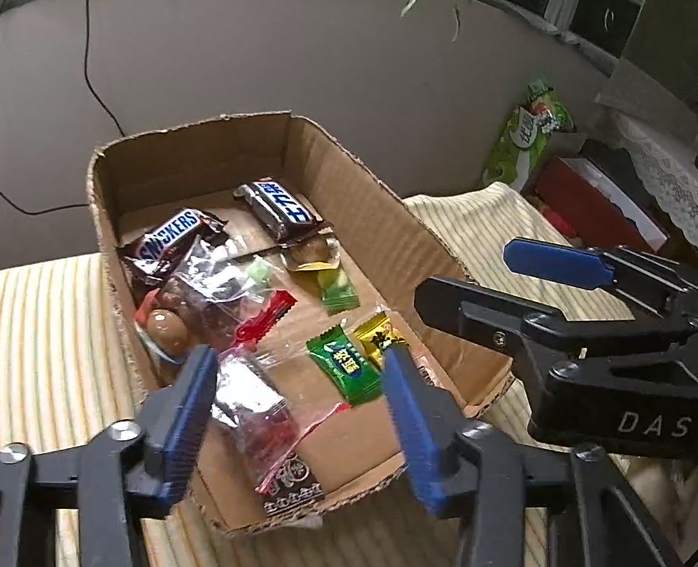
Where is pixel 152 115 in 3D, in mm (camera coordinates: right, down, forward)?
(-264, -228, 458)

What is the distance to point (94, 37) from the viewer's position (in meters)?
0.335

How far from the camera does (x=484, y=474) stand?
69mm

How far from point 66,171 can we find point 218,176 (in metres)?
0.330

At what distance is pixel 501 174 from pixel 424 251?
722 mm

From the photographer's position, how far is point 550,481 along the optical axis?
0.071m

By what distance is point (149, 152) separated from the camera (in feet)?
0.825

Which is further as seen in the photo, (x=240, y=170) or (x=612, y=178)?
(x=612, y=178)

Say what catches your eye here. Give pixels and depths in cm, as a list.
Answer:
- green candy (345, 363): 22.1 cm
- box (361, 203): 27.5 cm

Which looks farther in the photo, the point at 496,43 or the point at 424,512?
the point at 496,43

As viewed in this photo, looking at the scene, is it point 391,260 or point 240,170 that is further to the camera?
point 240,170

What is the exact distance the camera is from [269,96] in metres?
0.523

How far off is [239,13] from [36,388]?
47.6 cm

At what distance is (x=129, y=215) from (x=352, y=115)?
0.455 m

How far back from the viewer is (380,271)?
0.896ft

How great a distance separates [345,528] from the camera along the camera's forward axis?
0.174m

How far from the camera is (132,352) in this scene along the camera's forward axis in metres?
0.144

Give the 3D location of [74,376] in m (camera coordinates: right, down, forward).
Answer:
(-0.151, 0.056, 0.181)
